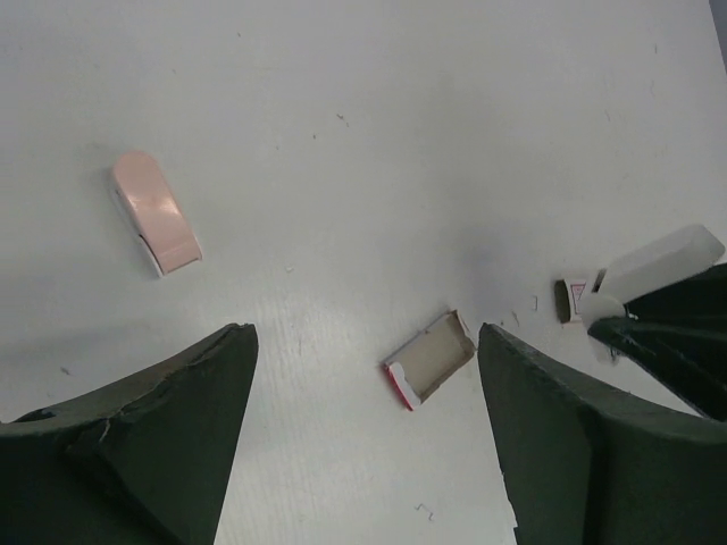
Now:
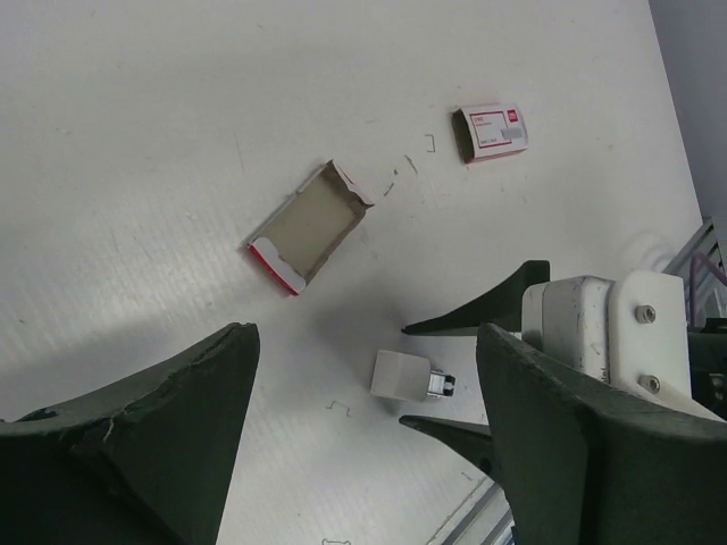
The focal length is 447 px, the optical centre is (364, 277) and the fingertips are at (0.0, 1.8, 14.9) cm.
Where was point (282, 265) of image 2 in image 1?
[405, 384]
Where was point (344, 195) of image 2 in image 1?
[460, 338]
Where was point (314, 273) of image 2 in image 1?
[427, 395]
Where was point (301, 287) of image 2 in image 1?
[416, 405]
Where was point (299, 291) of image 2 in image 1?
[414, 407]
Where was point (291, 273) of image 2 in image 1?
[411, 392]
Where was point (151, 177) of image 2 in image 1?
[331, 307]
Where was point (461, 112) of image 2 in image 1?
[563, 282]
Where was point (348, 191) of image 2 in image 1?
[464, 335]
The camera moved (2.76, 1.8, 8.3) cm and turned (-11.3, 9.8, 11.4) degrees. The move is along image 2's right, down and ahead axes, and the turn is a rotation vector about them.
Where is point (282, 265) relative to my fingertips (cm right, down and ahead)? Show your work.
Same point in image 1: (405, 384)
Lens distortion: small
Corrected for the turn = (405, 384) rotated by (11.3, -9.8, -11.4) degrees = (340, 292)
Parallax in x = 340 - 282 = 58 px
Pixels from centre = 340 - 364 = -24 px
Depth = (focal length * move right - pixels from centre * move ahead) / parallax = (447 * 2.76 - (-24) * 8.3) / 58 = (1233.72 - (-199.2)) / 58 = 1432.92 / 58 = 24.7 cm
Right of the camera = (x - centre x) * depth / focal length = (282 - 364) * 24.7 / 447 = -4.5 cm
Down from the camera = (y - centre y) * depth / focal length = (265 - 277) * 24.7 / 447 = -0.7 cm
Offset = (right, down, depth) - fingertips = (-4.5, -0.7, 24.7) - (0.0, 1.8, 14.9) = (-4.5, -2.5, 9.8) cm
Between the fingers? no
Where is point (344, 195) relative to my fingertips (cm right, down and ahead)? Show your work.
Same point in image 1: (460, 338)
Lens distortion: small
Corrected for the turn = (460, 338) rotated by (11.3, -9.8, -11.4) degrees = (383, 237)
Parallax in y = 237 - 195 = 42 px
Pixels from centre = 237 - 277 = -40 px
Depth = (focal length * move down - pixels from centre * move ahead) / parallax = (447 * 1.8 - (-40) * 8.3) / 42 = (804.6 - (-332)) / 42 = 1136.6 / 42 = 27.1 cm
Right of the camera = (x - centre x) * depth / focal length = (344 - 364) * 27.1 / 447 = -1.2 cm
Down from the camera = (y - centre y) * depth / focal length = (195 - 277) * 27.1 / 447 = -5.0 cm
Offset = (right, down, depth) - fingertips = (-1.2, -5.0, 27.1) - (0.0, 1.8, 14.9) = (-1.2, -6.8, 12.2) cm
Between the fingers? no
